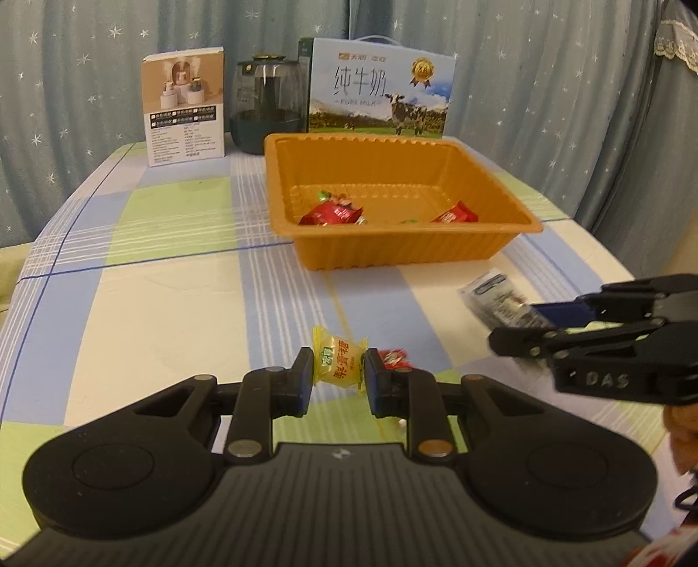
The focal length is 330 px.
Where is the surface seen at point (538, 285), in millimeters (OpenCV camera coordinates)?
(222, 10, 318)

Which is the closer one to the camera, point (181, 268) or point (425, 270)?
point (181, 268)

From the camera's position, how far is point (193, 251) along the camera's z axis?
0.303 metres

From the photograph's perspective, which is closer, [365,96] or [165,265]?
[165,265]

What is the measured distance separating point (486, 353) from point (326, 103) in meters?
0.452

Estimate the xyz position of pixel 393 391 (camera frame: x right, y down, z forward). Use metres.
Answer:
(0.017, 0.036, 0.096)

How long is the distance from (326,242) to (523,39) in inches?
36.07

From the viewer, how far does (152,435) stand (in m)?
0.057

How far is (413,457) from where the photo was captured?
0.192 feet

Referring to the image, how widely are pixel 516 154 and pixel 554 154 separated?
0.163 m

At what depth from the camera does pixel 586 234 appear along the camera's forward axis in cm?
43.1

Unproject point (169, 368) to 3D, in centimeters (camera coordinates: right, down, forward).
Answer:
(-12.3, 6.6, 20.4)

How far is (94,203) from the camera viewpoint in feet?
1.172

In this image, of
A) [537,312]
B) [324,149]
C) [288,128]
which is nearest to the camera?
[537,312]

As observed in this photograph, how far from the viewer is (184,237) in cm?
31.7

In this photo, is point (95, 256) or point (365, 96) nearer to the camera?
point (95, 256)

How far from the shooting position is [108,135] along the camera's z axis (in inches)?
22.43

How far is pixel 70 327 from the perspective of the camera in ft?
0.689

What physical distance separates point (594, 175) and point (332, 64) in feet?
4.025

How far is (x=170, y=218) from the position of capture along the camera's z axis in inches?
13.43

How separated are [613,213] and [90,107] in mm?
1812

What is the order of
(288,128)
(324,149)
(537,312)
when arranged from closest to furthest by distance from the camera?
(537,312) < (324,149) < (288,128)

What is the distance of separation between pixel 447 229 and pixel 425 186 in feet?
0.684
